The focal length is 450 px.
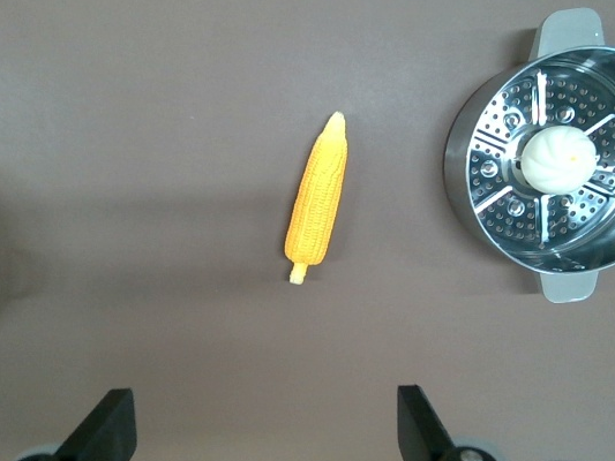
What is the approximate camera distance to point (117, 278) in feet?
1.880

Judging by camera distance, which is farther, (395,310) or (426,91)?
(395,310)

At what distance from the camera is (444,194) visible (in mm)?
552

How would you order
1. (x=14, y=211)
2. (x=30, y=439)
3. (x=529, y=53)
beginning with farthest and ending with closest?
(x=30, y=439) → (x=14, y=211) → (x=529, y=53)

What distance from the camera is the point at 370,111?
1.744 feet

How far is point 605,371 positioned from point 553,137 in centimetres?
33.3

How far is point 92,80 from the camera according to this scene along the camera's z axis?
1.712 ft

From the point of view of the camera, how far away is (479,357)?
59.7 cm

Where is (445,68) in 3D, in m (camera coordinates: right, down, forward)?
(0.161, -0.188, 0.520)

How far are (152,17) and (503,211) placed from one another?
0.477 m

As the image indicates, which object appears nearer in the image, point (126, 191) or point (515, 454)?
point (126, 191)

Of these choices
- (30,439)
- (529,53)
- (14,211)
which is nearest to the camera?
(529,53)

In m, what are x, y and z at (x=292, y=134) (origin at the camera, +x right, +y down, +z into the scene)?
(-0.018, -0.116, 0.537)

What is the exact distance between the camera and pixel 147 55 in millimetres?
517

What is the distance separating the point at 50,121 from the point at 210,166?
0.662ft

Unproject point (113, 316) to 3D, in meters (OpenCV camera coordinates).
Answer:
(-0.257, 0.114, 0.584)

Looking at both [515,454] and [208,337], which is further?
[515,454]

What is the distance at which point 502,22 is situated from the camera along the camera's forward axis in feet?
1.672

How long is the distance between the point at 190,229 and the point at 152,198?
6.1 centimetres

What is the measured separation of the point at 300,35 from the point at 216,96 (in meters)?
0.121

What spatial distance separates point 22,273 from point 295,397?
0.398 metres

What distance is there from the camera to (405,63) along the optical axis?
51.9 centimetres

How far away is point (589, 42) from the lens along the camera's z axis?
0.461 meters
